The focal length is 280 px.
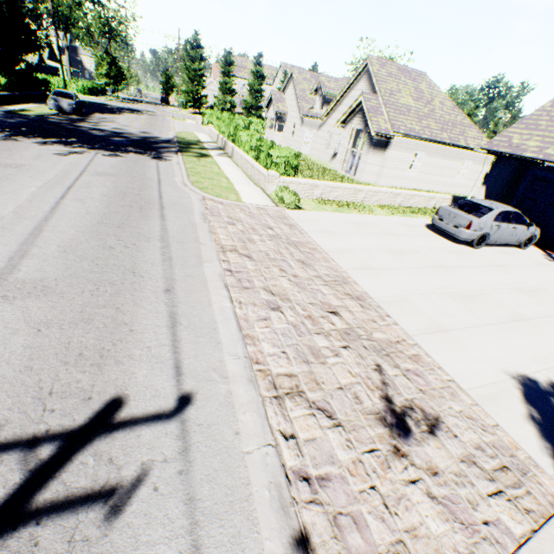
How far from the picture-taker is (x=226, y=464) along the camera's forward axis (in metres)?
2.91

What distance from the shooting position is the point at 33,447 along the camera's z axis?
275cm

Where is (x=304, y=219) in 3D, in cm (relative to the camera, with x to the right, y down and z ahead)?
(102, -216, 1040)

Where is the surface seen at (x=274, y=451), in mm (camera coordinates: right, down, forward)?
(-24, 1954, 3104)

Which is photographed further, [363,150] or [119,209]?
[363,150]

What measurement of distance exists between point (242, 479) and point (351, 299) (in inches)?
165

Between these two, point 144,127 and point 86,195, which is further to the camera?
point 144,127

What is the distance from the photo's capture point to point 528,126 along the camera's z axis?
12.6m

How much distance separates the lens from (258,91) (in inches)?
2089

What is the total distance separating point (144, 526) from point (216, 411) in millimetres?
1187

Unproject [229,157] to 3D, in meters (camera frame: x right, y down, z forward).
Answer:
(-3.16, -7.98, 18.56)

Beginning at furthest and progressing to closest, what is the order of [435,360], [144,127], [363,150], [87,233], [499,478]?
[144,127], [363,150], [87,233], [435,360], [499,478]

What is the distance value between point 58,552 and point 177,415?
1.32 m

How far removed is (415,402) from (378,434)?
898mm

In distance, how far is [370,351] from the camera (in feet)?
15.6

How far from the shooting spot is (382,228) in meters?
11.2

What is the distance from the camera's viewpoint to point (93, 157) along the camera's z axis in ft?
41.8

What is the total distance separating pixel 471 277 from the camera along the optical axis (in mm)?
8406

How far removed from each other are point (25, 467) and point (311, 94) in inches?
1314

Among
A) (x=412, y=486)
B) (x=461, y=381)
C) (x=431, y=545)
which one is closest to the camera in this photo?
(x=431, y=545)

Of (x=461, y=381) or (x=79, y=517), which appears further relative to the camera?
(x=461, y=381)

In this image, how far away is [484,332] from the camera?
5934mm

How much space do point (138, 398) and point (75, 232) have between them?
5135mm
